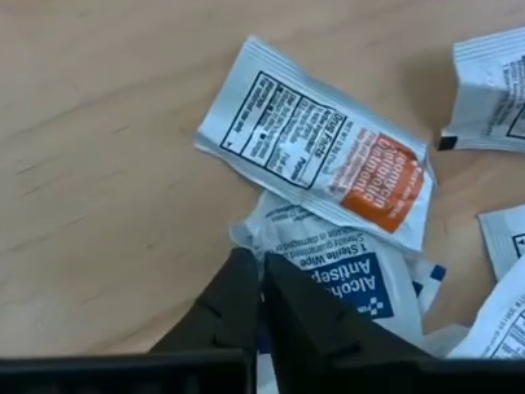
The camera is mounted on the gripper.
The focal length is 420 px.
Imagine sliding the alcohol wipe sachet at pixel (346,271) to where the orange-printed sachet at pixel (318,150) is: how far left/right, up/down and forward/back does it go, by the camera's axes? Give it in cm. Answer: left 0.8 centimeters, then up 3.0 centimeters, then back 0.3 centimeters
Is the width of the orange-printed sachet at pixel (318,150) smaller than 1 centimeter? Answer: no
